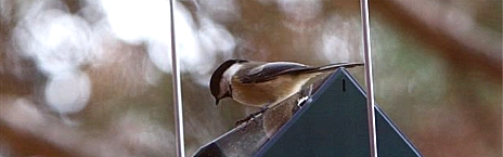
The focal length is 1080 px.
> What's the range from the camera to the chickadee?
Options: 22 centimetres | 43 centimetres | 86 centimetres
86 centimetres
> What's the range from the camera to the surface at (x=424, y=132)?
Options: 62 centimetres | 40 centimetres | 95 centimetres | 146 centimetres
95 centimetres
> What's the range from the camera to the surface at (x=136, y=80)?
Options: 62 centimetres | 95 centimetres | 41 centimetres
95 centimetres
> What's the range from the camera to the surface at (x=480, y=110)?
Options: 61 centimetres | 99 centimetres
99 centimetres
> What's the range from the camera to the surface at (x=100, y=62)?
Options: 51 centimetres | 94 centimetres | 174 centimetres | 27 centimetres
94 centimetres
> Kindly provide the distance between the surface at (x=136, y=80) and the chickadee at (x=263, y=80).
Options: 14 centimetres | 29 centimetres
14 centimetres
